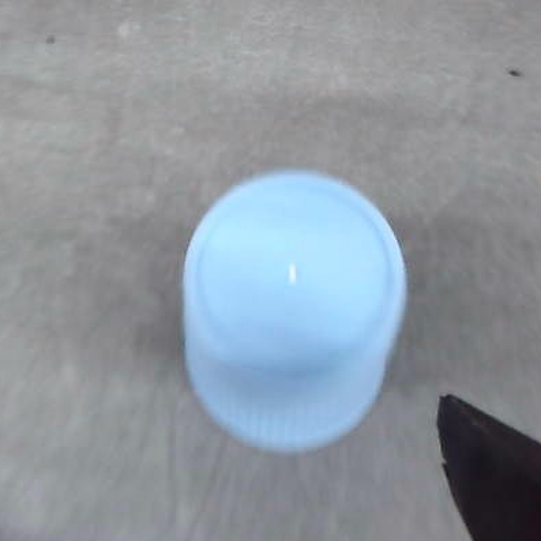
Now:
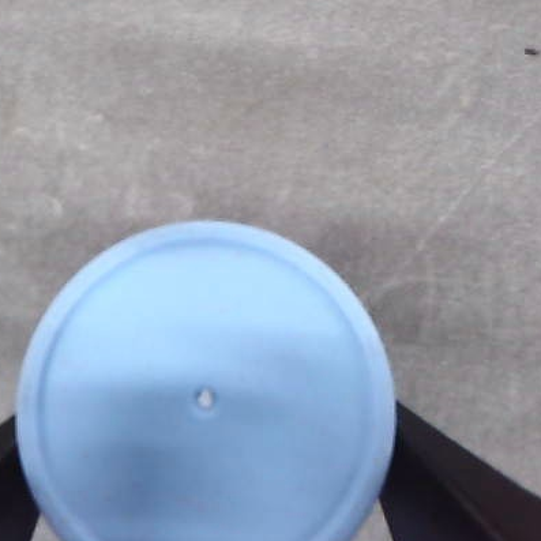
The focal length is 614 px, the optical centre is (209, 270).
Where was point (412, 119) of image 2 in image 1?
[420, 126]
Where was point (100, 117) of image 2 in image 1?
[182, 130]
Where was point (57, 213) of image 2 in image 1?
[151, 201]
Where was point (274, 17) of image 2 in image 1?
[313, 52]
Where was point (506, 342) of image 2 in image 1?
[493, 293]
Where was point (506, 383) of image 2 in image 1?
[493, 324]
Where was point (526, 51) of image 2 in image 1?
[510, 72]
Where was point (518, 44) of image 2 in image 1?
[503, 67]
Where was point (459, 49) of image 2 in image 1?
[458, 73]
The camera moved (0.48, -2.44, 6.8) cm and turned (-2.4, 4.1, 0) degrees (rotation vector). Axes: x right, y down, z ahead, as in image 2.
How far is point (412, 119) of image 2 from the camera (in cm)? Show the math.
Same point in image 1: (420, 126)
Lens distortion: small
Corrected for the turn = (420, 126) rotated by (2.4, -4.1, 0) degrees = (374, 102)
Parallax in x = 374 − 412 = -38 px
Pixels from centre = 374 − 209 = 165 px
Depth = (focal length × move right − pixels from centre × move ahead) ÷ parallax = (614 × 0.48 − 165 × 6.8) ÷ (-38) = (294.72 − 1122) ÷ (-38) = -827.28 ÷ (-38) = 21.8 cm
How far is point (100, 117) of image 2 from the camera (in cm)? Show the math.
Same point in image 1: (182, 130)
Lens distortion: small
Corrected for the turn = (182, 130) rotated by (2.4, -4.1, 0) degrees = (137, 102)
Parallax in x = 137 − 100 = 37 px
Pixels from centre = 137 − 209 = -72 px
Depth = (focal length × move right − pixels from centre × move ahead) ÷ parallax = (614 × 0.48 − (-72) × 6.8) ÷ 37 = (294.72 − (-489.6)) ÷ 37 = 784.32 ÷ 37 = 21.2 cm
